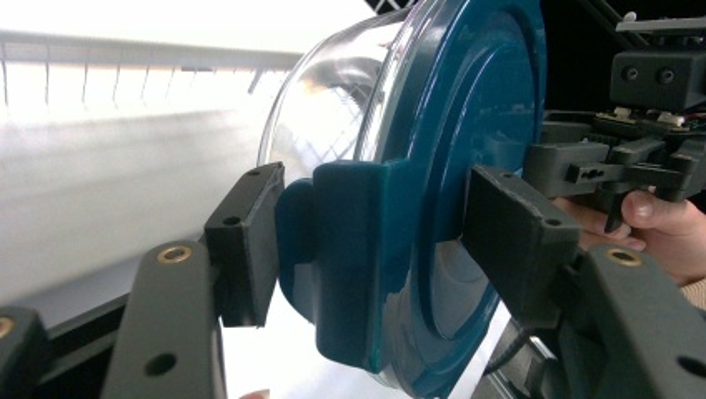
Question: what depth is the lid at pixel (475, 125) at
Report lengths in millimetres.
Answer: 124 mm.

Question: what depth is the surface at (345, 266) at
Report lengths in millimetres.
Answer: 93 mm.

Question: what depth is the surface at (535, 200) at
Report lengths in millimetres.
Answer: 86 mm.

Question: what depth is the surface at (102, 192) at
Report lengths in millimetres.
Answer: 285 mm.

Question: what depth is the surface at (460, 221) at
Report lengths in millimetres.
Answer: 123 mm.

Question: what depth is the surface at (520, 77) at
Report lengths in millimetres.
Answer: 160 mm.

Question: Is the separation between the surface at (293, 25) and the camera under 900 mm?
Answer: Yep.

